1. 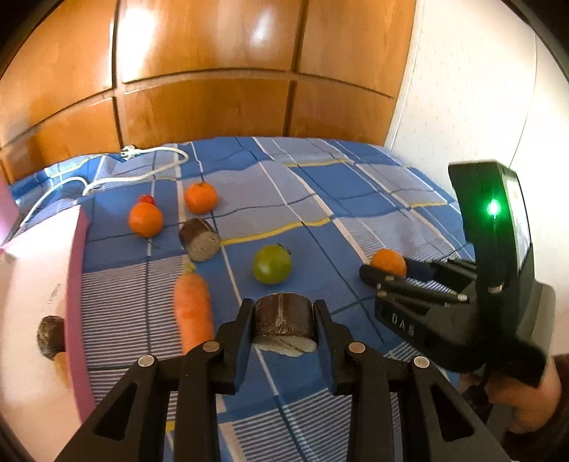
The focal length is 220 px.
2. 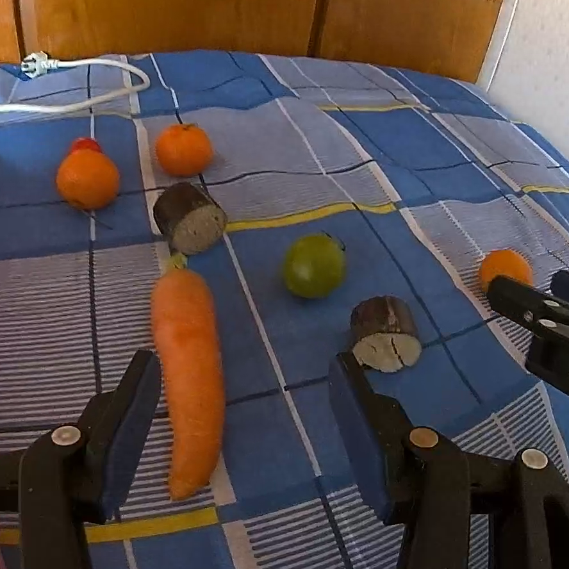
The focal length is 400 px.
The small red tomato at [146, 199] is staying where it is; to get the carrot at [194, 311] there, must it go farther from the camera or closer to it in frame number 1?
farther
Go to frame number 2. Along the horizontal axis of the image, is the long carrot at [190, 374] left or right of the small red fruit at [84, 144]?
right
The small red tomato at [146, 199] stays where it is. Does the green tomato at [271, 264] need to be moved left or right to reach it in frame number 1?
left
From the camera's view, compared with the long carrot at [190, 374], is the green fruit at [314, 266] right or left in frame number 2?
right
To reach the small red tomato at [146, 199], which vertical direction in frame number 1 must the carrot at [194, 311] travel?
up
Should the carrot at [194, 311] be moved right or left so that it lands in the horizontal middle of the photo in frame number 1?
right
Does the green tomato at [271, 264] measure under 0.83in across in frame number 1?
no
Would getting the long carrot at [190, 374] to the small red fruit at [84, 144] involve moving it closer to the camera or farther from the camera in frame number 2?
farther
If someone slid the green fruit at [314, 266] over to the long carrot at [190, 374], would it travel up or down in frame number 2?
down
